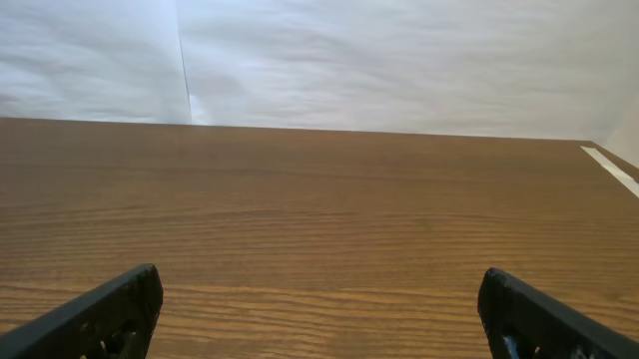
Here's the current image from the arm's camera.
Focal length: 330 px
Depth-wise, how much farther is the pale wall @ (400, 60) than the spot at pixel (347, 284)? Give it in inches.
9.9
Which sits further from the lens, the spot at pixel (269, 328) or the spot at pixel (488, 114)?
spot at pixel (488, 114)
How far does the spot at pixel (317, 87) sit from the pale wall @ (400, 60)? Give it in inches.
6.0
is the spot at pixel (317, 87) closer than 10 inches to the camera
Nope.
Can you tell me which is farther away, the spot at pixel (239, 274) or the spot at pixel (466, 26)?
spot at pixel (466, 26)
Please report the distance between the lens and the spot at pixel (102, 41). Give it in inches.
21.6
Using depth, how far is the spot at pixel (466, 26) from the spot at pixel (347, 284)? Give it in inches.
18.6
